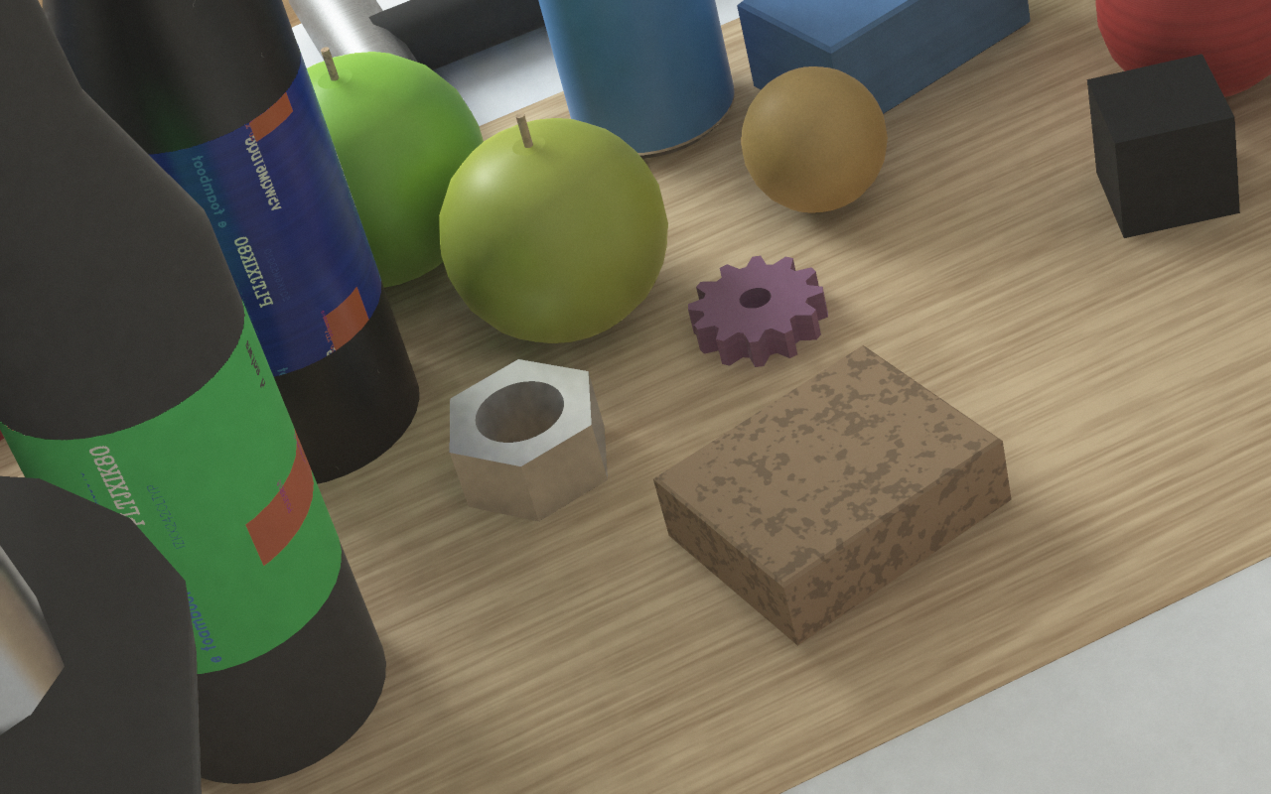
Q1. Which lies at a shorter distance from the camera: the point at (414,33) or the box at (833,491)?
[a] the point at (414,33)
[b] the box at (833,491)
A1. [b]

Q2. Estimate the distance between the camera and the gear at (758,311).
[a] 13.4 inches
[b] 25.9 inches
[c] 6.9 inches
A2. [b]

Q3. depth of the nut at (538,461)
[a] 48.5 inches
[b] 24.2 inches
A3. [b]

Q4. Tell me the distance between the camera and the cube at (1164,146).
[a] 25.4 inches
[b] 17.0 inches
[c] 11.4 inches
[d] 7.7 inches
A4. [a]

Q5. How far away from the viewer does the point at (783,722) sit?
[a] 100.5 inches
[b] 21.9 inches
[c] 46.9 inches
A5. [b]

